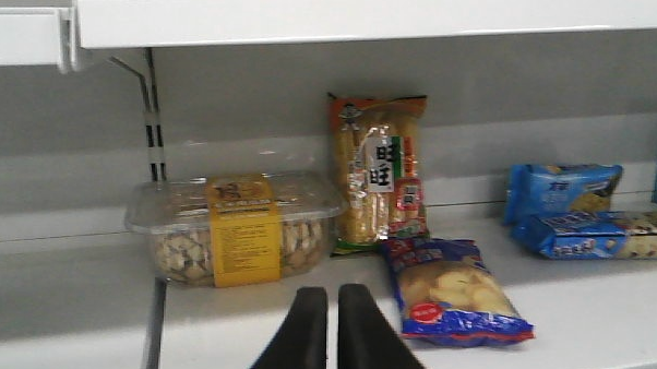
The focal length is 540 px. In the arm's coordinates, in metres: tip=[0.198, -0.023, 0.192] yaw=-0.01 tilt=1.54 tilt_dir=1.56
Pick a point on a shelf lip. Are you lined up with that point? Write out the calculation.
Shelf lip: pixel (170, 18)
Spot straight below the gripper: (328, 324)
Gap right in the picture ≈ -0.088 m
Gap up in the picture ≈ 0.225 m
Picture right, in the arm's axes = (cos(yaw), sin(yaw)) = (cos(-0.01), sin(-0.01)) = (1.000, -0.010)
Picture up, in the arm's axes = (-sin(yaw), cos(yaw)) = (0.010, 1.000)
Move = gap right · picture right + gap up · picture up = -0.088 · (1.000, -0.010) + 0.225 · (0.010, 1.000) = (-0.086, 0.226) m
Target = tip + move = (0.198, -0.023) + (-0.086, 0.226) = (0.112, 0.203) m
Length of the move = √((-0.086)² + 0.226²) = 0.242 m
Lined up (within 0.02 m)? 0.242 ≥ 0.02, so no
